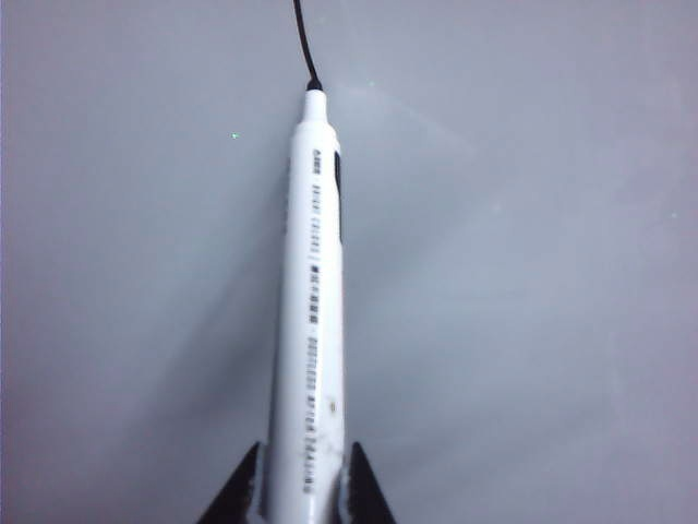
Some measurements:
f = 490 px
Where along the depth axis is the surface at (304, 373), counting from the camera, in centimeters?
9.4 centimeters
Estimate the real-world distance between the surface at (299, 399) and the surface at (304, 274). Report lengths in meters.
0.026 meters
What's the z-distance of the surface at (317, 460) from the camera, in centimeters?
8.5 centimeters
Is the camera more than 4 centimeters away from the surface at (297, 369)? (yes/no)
yes
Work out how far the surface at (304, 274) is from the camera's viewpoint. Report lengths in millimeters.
104 millimeters
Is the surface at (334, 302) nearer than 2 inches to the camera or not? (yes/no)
no
